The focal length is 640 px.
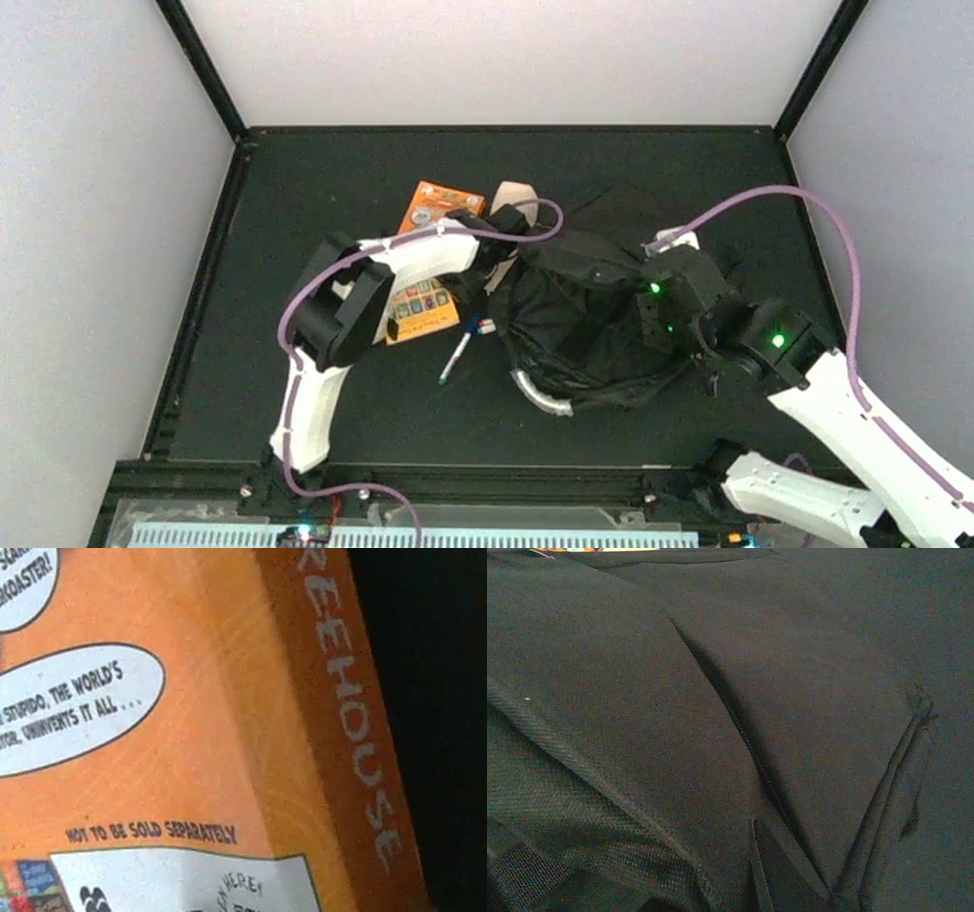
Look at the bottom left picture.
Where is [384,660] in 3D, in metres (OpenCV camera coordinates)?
(0.021, -0.011, 0.093)

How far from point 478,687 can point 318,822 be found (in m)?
0.03

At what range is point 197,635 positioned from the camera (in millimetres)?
71

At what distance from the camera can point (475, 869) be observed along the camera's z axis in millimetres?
94

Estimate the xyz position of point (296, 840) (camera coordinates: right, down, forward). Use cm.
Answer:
(0.6, 1.2, 7.1)

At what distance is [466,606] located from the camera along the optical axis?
0.08 meters

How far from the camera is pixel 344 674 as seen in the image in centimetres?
7.0

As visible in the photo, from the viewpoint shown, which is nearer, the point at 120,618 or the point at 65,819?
the point at 120,618

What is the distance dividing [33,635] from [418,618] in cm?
5.4

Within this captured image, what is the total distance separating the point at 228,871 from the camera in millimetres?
80

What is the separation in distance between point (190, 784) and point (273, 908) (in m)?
0.02

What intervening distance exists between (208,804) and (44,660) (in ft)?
0.11

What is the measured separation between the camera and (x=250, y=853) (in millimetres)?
75

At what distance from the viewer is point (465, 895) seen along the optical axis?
97 millimetres

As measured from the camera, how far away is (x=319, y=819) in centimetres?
6.9

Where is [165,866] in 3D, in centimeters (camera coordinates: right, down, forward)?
(-1.1, 1.9, 8.9)

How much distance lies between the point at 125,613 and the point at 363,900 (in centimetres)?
4.4

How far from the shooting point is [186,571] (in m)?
0.07

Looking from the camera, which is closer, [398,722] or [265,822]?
[265,822]
